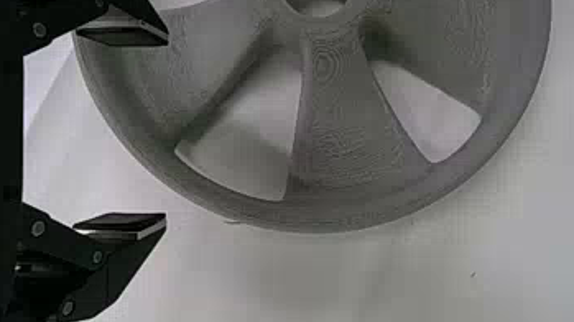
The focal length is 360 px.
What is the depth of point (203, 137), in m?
0.242
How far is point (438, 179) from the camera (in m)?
0.201
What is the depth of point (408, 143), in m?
0.227
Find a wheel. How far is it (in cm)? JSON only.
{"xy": [467, 25], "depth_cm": 23.4}
